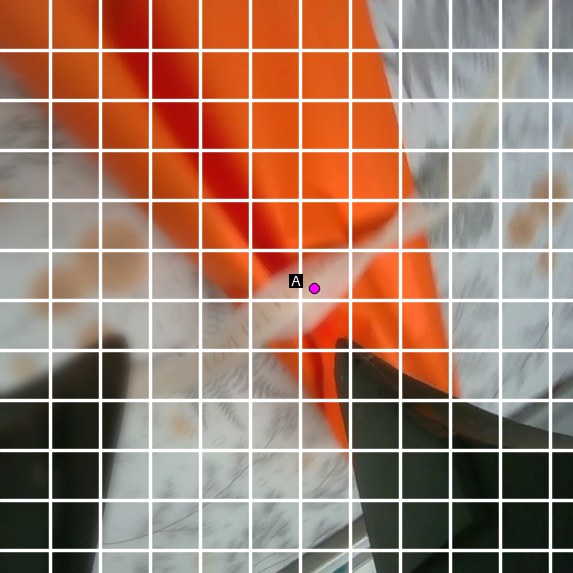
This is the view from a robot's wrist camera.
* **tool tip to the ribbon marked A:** 13.2 cm
